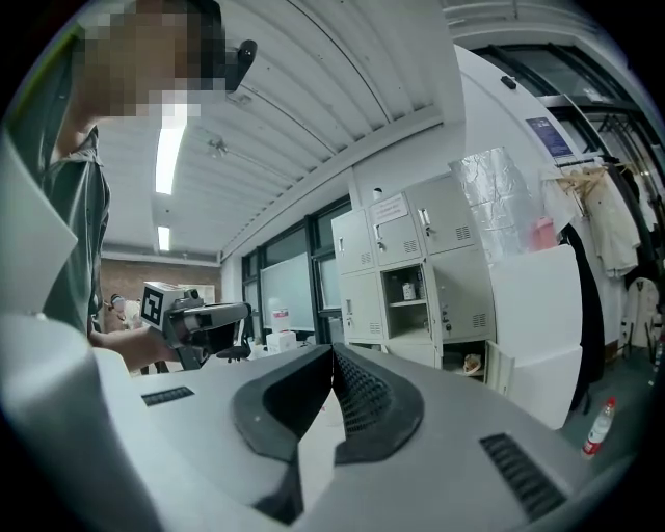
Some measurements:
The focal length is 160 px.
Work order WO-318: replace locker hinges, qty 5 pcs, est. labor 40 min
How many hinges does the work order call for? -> 5 pcs
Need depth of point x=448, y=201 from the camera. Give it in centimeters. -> 71 cm
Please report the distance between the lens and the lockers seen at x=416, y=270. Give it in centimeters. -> 94 cm
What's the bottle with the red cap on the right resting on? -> the floor
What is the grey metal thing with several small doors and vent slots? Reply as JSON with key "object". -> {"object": "locker cabinet"}
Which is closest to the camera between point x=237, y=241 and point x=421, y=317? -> point x=421, y=317
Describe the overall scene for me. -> Fisheye view of an indoor room with a white ribbed ceiling and strip lights, with dark gripper jaws in the foreground. A person with a blurred face stands on the left by a handheld device with a black-and-white square marker. Grey storage units, some open, are in the middle, with clothes hanging on a rack to the right.
